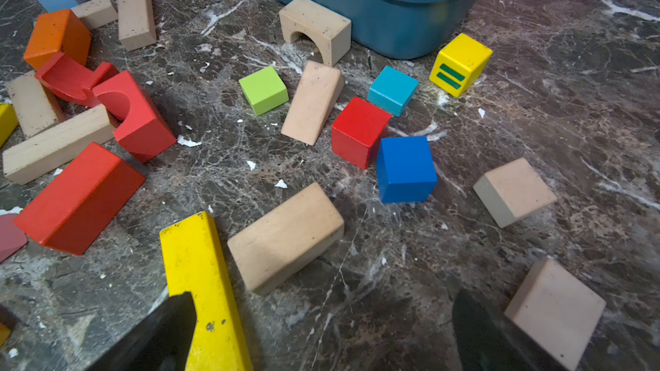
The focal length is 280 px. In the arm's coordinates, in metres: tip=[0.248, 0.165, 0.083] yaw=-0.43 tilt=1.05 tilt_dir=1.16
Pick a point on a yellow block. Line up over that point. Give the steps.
Yellow block: at (220, 369)
Going straight down, the gripper lands at: (325, 325)
Gap right in the picture: about -0.051 m
Gap up in the picture: about -0.019 m
Picture right, in the arm's axes = (cos(yaw), sin(yaw)) = (cos(-0.43), sin(-0.43)) = (0.909, -0.417)
Picture up, in the arm's axes = (-sin(yaw), cos(yaw)) = (0.417, 0.909)
Move = gap right * picture right + gap up * picture up = -0.051 * (0.909, -0.417) + (-0.019) * (0.417, 0.909) = (-0.054, 0.004) m
Goal = tip + move = (0.248, 0.165) + (-0.054, 0.004) = (0.194, 0.169) m
Length of the move = sqrt((-0.054)^2 + 0.004^2) = 0.054 m
Lined up already (within 0.02 m)? 0.054 >= 0.02, so no
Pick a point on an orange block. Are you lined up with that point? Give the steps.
Orange block: at (61, 33)
Going straight down, the gripper lands at: (325, 325)
Gap right in the picture: about -0.233 m
Gap up in the picture: about 0.207 m
Picture right, in the arm's axes = (cos(yaw), sin(yaw)) = (cos(-0.43), sin(-0.43)) = (0.909, -0.417)
Picture up, in the arm's axes = (-sin(yaw), cos(yaw)) = (0.417, 0.909)
Move = gap right * picture right + gap up * picture up = -0.233 * (0.909, -0.417) + 0.207 * (0.417, 0.909) = (-0.125, 0.285) m
Goal = tip + move = (0.248, 0.165) + (-0.125, 0.285) = (0.123, 0.450) m
Length of the move = sqrt((-0.125)^2 + 0.285^2) = 0.311 m
Lined up (within 0.02 m)? 0.311 >= 0.02, so no
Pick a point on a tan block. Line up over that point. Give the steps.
Tan block: at (296, 231)
Going straight down, the gripper lands at: (325, 325)
Gap right in the picture: about -0.015 m
Gap up in the picture: about 0.039 m
Picture right, in the arm's axes = (cos(yaw), sin(yaw)) = (cos(-0.43), sin(-0.43)) = (0.909, -0.417)
Picture up, in the arm's axes = (-sin(yaw), cos(yaw)) = (0.417, 0.909)
Move = gap right * picture right + gap up * picture up = -0.015 * (0.909, -0.417) + 0.039 * (0.417, 0.909) = (0.003, 0.042) m
Goal = tip + move = (0.248, 0.165) + (0.003, 0.042) = (0.251, 0.207) m
Length of the move = sqrt(0.003^2 + 0.042^2) = 0.042 m
Lined up already (within 0.02 m)? 0.042 >= 0.02, so no
